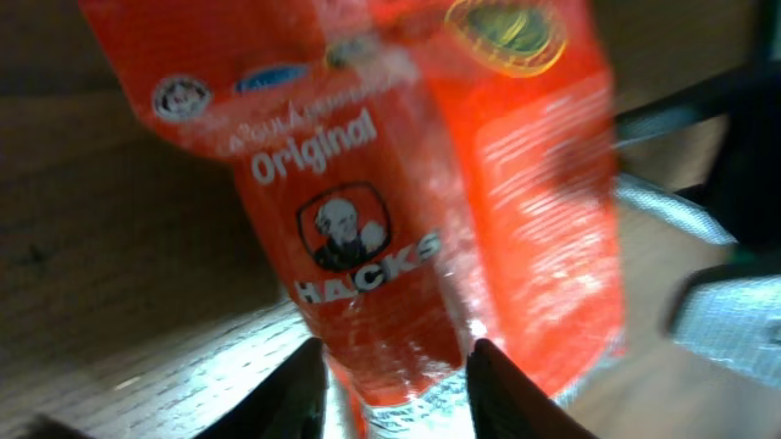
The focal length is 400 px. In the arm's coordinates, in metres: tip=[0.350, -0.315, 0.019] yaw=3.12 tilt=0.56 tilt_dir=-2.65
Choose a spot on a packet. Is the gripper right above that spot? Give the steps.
Packet: pixel (403, 116)
Spot straight below the gripper: (389, 359)
Gap right in the picture ≈ -0.001 m
Gap up in the picture ≈ 0.056 m
Picture right, in the arm's axes = (cos(yaw), sin(yaw)) = (cos(3.12), sin(3.12)) = (-1.000, 0.022)
Picture up, in the arm's axes = (-sin(yaw), cos(yaw)) = (-0.022, -1.000)
Move = gap right × picture right + gap up × picture up = -0.001 × (-1.000, 0.022) + 0.056 × (-0.022, -1.000) = (0.000, -0.056) m
Goal = tip + move = (0.350, -0.315) + (0.000, -0.056) = (0.350, -0.371) m
Distance to move = √(0.000² + (-0.056)²) = 0.056 m
Lined up (within 0.02 m)? 0.056 ≥ 0.02, so no
